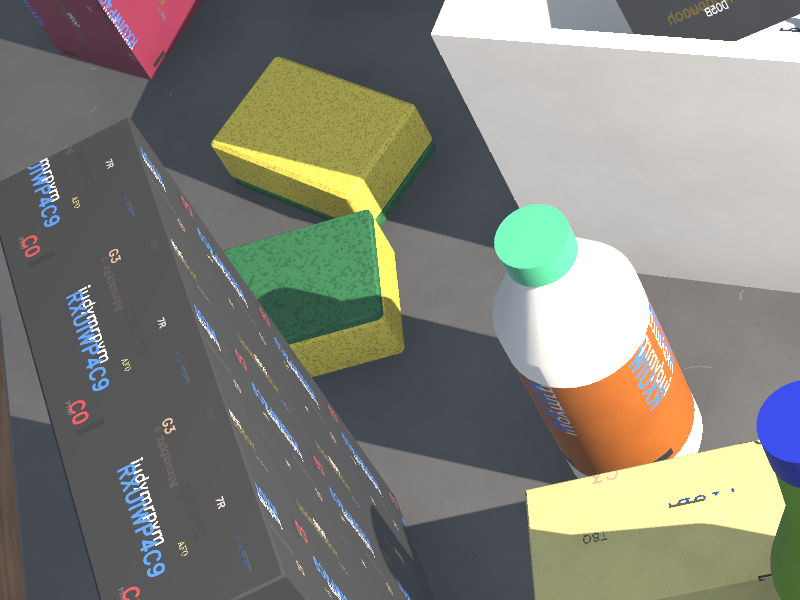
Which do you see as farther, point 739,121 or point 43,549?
point 43,549

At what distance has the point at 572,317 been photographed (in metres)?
0.919

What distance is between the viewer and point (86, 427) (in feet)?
2.496

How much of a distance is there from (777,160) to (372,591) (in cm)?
25.1

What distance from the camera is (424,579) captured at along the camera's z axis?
1016mm

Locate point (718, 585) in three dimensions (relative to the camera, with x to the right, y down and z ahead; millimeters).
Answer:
(121, 108, 893)

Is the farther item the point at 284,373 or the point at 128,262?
the point at 284,373

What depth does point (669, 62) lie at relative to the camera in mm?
924

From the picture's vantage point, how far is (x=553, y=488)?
940 mm

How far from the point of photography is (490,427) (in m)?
1.058

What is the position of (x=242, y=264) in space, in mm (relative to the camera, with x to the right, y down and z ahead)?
(-74, -17, 1111)

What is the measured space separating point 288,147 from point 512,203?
0.113m

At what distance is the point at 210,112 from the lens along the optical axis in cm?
122.3

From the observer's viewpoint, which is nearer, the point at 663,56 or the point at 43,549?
the point at 663,56

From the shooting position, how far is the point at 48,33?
126.8 centimetres

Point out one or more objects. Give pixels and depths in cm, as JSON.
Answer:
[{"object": "sponge", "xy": [323, 143], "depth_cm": 113.7}]

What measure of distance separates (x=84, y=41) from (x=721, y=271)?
39.1cm

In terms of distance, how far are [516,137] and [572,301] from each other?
119 mm
